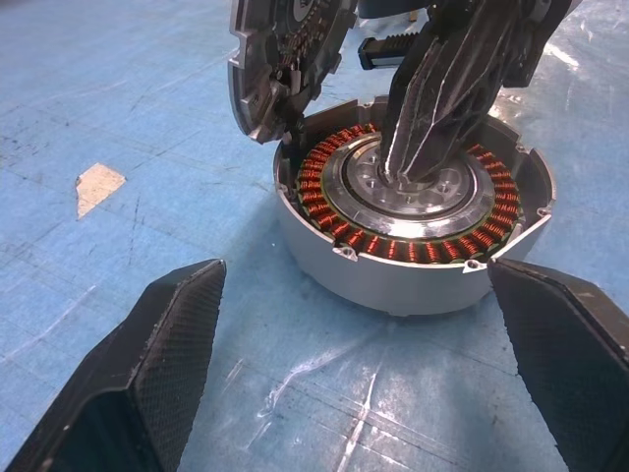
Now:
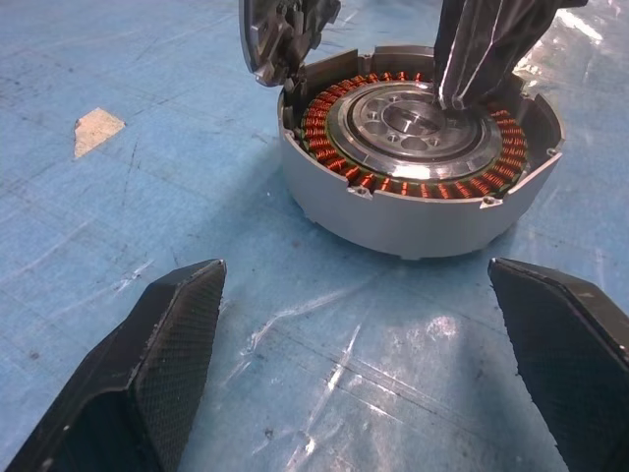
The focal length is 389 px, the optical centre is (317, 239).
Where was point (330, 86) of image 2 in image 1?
[330, 135]
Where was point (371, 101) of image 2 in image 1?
[367, 154]
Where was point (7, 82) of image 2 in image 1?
[5, 140]
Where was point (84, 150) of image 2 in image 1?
[87, 209]
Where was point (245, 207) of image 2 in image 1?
[251, 260]
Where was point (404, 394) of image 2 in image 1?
[424, 447]
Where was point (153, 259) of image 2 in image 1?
hidden
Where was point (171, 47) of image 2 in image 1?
[164, 95]
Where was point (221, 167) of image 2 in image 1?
[224, 219]
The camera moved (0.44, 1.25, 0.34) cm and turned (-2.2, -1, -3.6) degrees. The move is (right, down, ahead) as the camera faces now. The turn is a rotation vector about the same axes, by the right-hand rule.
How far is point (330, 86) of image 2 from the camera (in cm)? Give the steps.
Match in image 1: (330, 135)
Lens distortion: small
With the camera's turn undone = (330, 135) rotated by (2.2, 1, 3.6) degrees = (344, 120)
Parallax in y = 120 - 86 = 34 px
Pixels from centre = 120 - 239 = -119 px
Depth = (focal length * move down - pixels from centre * move ahead) / parallax = (389 * 1.25 - (-119) * 0.34) / 34 = (486.25 - (-40.46)) / 34 = 526.71 / 34 = 15.5 cm
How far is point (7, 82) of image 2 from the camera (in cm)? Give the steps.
Match in image 1: (5, 140)
Lens distortion: too large to triangulate
Estimated depth ≈ 20.4 cm
